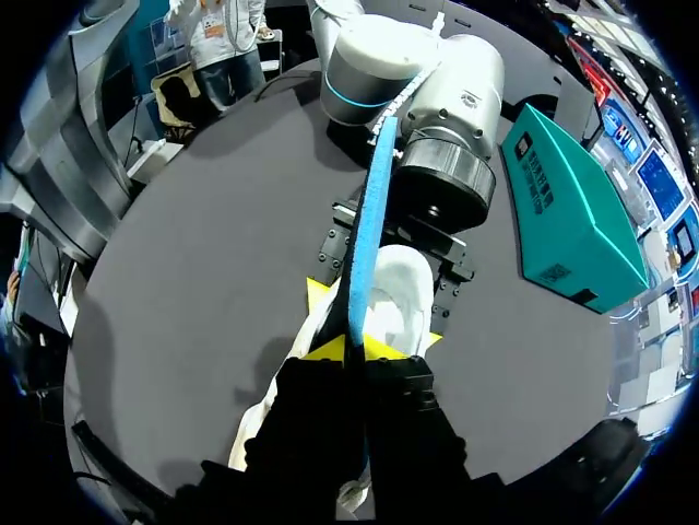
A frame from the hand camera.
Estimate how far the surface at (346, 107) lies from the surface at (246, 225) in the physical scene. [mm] Roughly 198 mm.
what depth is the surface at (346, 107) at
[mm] Roughly 262 mm.
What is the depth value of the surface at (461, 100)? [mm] Roughly 156 mm.
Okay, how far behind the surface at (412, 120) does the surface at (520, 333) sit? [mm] Roughly 47 mm.
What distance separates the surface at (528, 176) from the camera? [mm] Roughly 309 mm.
